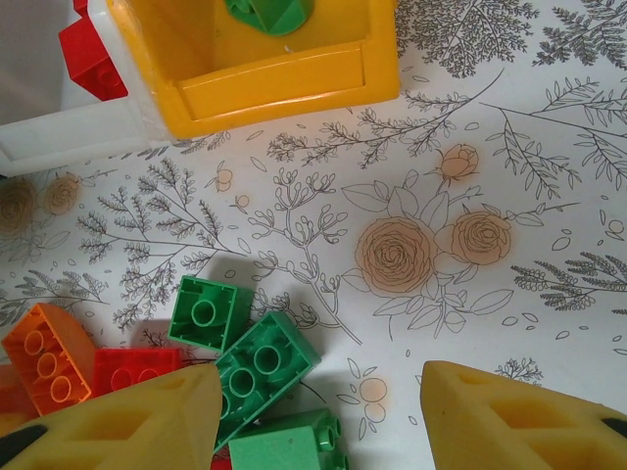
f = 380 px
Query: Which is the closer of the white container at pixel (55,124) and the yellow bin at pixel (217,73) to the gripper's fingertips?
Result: The yellow bin.
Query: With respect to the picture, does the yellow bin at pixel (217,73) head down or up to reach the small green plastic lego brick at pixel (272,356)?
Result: Down.
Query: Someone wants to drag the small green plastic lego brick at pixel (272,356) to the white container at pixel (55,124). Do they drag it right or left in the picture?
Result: Left.
